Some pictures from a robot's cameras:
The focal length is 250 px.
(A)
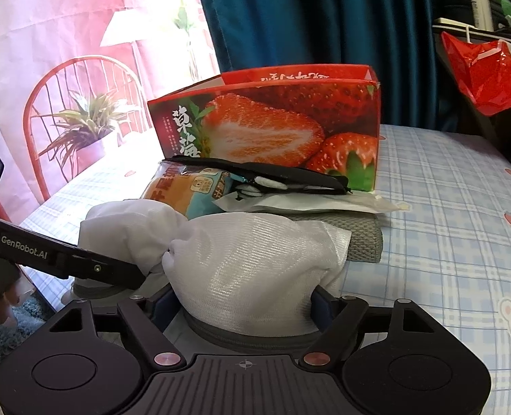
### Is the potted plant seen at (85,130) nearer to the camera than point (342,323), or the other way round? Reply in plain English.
Of point (342,323) and the potted plant seen at (85,130), the shallower in depth is point (342,323).

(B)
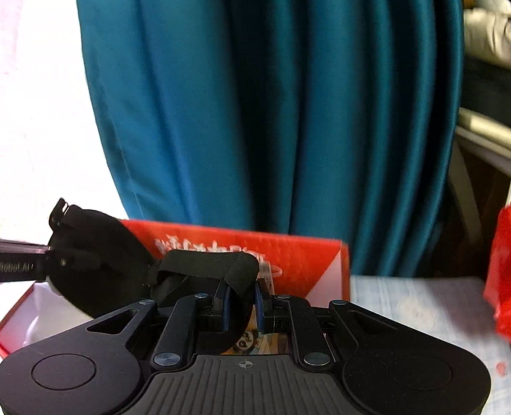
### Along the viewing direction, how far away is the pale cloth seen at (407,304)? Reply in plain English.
From the lens, the pale cloth seen at (407,304) is about 30.6cm away.

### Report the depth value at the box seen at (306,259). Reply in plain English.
Measured from the camera, the box seen at (306,259) is 24.5cm away.

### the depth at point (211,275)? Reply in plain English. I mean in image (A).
The distance between the lens and point (211,275) is 10.9cm.

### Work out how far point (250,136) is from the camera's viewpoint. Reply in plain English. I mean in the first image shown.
Point (250,136) sits 30.1cm from the camera.

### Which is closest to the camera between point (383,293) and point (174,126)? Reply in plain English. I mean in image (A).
Comparing point (383,293) and point (174,126), the smaller distance from the camera belongs to point (383,293).

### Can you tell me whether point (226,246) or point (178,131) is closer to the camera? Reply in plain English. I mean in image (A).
Between point (226,246) and point (178,131), the lens is nearest to point (226,246).

